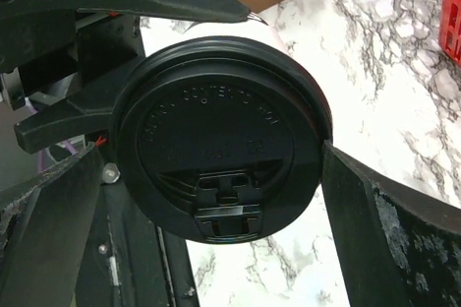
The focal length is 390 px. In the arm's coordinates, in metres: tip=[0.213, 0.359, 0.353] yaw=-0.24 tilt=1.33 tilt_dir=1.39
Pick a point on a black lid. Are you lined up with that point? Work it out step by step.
Black lid: pixel (220, 133)
Going straight down, the gripper lands at: (209, 157)
Error right in the picture ≈ 0.008 m
Error up in the picture ≈ 0.006 m
Picture right, in the arm's axes = (cos(yaw), sin(yaw)) = (cos(-0.24), sin(-0.24)) = (0.971, -0.238)
Picture up, in the arm's axes = (-sin(yaw), cos(yaw)) = (0.238, 0.971)
Move = error right × picture right + error up × picture up = 0.008 × (0.971, -0.238) + 0.006 × (0.238, 0.971) = (0.009, 0.004) m
New position = tip + move = (0.213, 0.359) + (0.009, 0.004) = (0.222, 0.363) m
Distance to move = √(0.009² + 0.004²) = 0.010 m
Lined up (within 0.02 m)? 0.010 < 0.02, so yes
